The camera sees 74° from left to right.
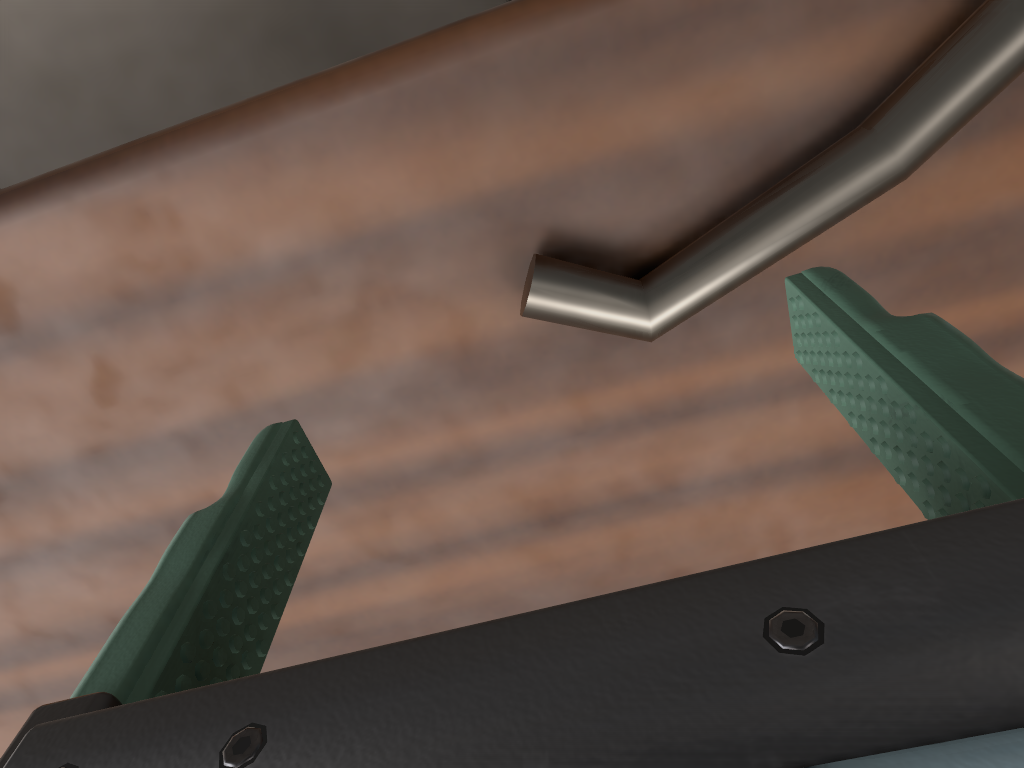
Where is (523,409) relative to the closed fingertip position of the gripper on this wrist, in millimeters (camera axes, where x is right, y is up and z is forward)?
(-1, -10, 132)

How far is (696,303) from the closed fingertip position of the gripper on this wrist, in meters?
0.107

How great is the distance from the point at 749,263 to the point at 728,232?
0.013 metres

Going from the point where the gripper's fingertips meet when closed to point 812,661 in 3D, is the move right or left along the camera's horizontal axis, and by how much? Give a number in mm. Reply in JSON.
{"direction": "right", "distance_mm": 17}

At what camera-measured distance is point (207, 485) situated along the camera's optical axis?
0.994 feet

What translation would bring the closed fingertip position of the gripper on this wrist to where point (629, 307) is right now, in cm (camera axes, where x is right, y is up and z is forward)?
(3.5, 2.8, 8.6)

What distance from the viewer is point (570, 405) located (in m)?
0.283

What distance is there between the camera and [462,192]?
9.49 inches

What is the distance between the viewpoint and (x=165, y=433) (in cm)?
29.0

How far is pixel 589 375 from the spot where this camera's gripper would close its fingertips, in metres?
0.127

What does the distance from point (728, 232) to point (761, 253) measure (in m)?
0.013

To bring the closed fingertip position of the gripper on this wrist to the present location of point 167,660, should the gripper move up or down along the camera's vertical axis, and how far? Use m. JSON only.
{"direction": "down", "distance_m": 0.039}

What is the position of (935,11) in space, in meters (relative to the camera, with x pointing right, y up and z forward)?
(0.134, 0.118, 0.214)

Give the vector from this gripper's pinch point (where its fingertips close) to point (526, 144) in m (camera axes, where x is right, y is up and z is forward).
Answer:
(-0.001, 0.084, 0.081)

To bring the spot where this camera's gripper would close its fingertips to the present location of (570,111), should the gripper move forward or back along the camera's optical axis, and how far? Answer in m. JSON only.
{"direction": "forward", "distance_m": 0.076}

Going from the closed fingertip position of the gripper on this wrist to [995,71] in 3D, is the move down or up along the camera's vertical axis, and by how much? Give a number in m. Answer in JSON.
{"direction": "up", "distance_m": 0.094}

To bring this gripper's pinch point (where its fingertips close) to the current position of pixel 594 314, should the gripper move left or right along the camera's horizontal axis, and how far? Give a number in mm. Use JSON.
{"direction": "right", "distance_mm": 23}

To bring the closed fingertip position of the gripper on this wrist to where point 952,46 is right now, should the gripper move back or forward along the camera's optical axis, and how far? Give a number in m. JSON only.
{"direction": "forward", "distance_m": 0.054}

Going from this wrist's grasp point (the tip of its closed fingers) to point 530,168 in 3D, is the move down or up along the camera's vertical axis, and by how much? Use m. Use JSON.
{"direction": "up", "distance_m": 0.076}

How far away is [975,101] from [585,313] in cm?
13.5
